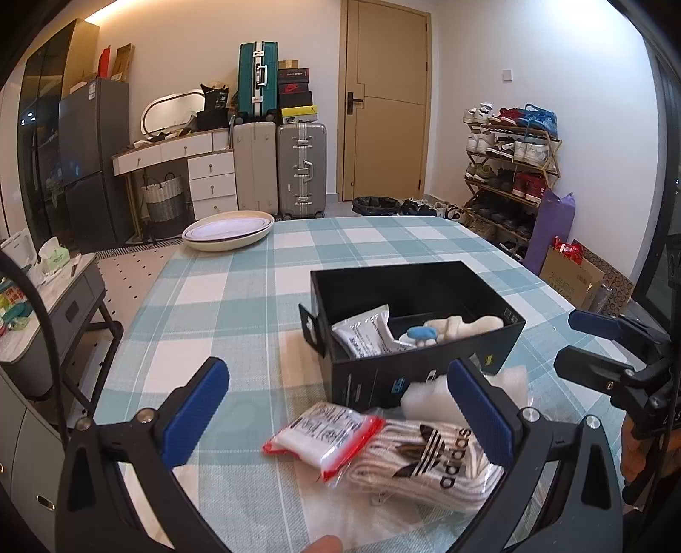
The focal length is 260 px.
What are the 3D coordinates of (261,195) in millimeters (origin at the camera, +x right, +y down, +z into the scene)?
(-555, -631, 1744)

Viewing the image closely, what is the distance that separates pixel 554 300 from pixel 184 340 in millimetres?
565

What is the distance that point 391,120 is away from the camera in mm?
2086

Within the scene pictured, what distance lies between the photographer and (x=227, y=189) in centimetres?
165.4

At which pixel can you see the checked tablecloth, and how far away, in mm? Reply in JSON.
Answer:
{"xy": [383, 243], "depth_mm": 506}

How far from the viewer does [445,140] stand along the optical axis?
6.816ft

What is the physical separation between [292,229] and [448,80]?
2423mm

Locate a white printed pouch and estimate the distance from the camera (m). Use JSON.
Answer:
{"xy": [366, 336], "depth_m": 0.267}

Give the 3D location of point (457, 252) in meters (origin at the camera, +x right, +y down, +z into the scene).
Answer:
(0.237, -0.062, 0.486)

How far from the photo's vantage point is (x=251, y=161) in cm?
159.4

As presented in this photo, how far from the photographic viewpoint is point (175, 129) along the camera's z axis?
1399 mm

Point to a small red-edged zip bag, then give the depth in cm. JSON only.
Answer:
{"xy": [324, 438], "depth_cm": 14.4}

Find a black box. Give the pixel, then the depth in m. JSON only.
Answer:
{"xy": [426, 374], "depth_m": 0.190}

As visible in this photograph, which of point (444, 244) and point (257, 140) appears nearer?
point (444, 244)

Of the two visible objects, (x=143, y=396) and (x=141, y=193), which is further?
(x=141, y=193)

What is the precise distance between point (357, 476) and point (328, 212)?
6.861ft

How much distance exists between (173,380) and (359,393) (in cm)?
18.2

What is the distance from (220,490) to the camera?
129 millimetres

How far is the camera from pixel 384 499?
0.428ft

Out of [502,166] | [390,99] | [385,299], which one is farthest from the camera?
[390,99]

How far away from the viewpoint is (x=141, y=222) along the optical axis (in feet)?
5.535
